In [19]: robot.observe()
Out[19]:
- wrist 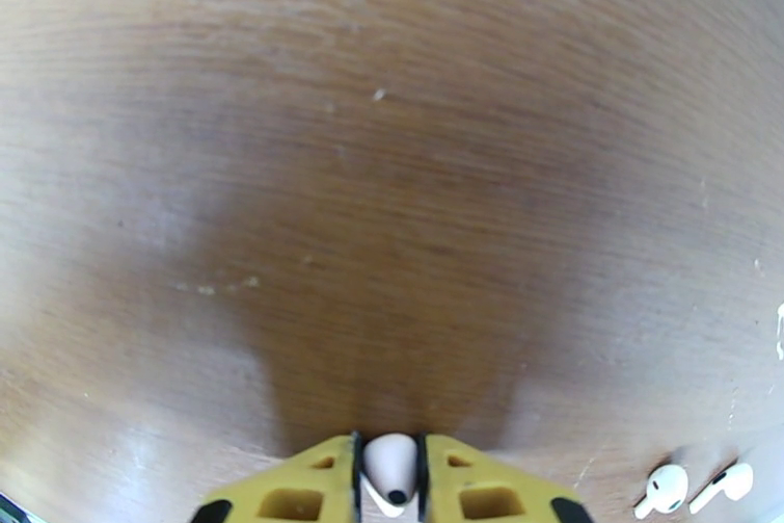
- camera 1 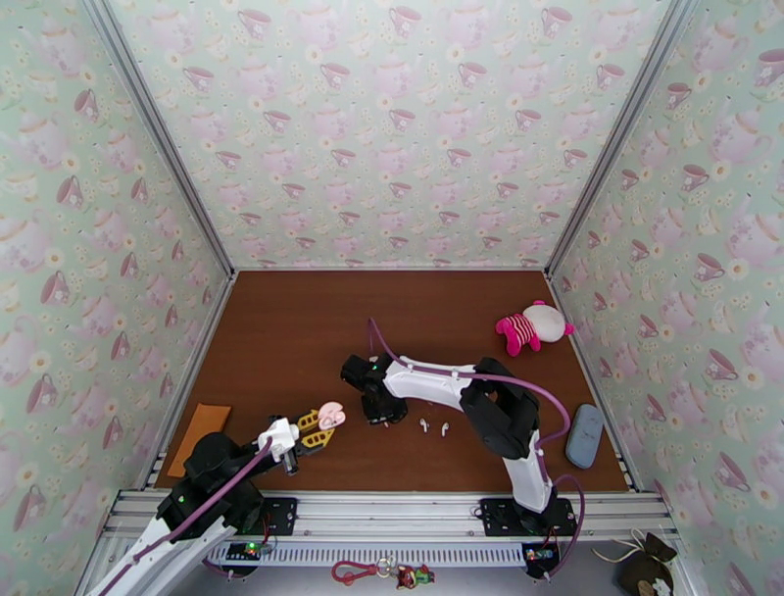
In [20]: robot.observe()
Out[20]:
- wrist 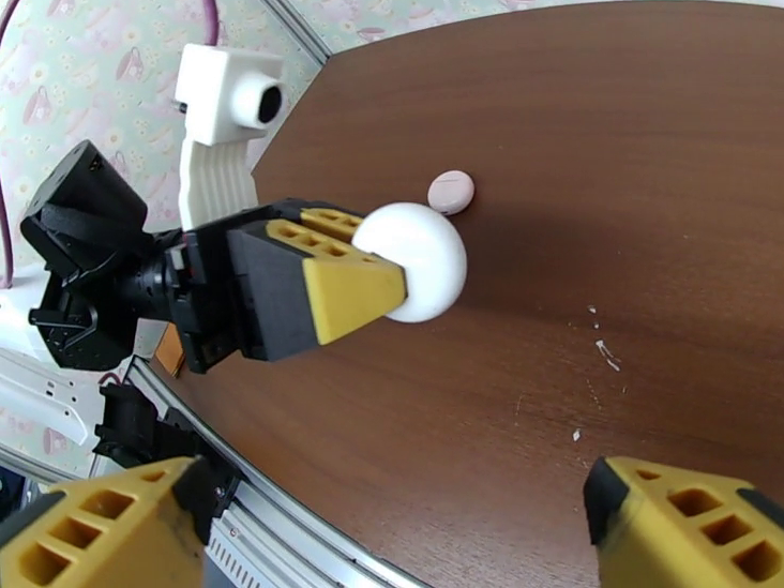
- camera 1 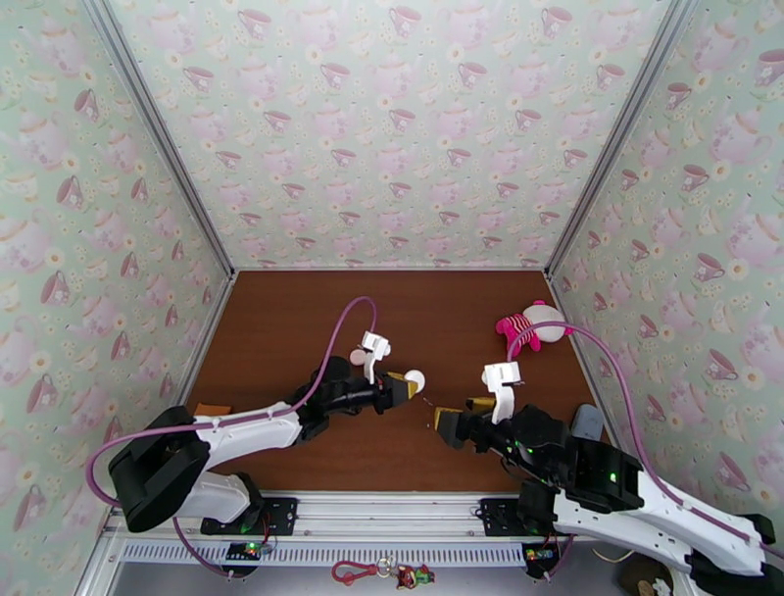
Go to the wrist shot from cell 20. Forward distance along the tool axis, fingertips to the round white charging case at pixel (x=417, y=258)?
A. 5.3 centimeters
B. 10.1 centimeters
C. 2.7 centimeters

B.

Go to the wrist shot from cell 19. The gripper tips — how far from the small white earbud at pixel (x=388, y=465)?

1.1 centimeters

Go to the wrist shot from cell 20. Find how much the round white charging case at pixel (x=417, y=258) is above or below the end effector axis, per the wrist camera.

0.6 centimeters up

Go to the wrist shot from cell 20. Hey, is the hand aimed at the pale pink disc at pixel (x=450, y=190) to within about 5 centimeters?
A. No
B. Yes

A.

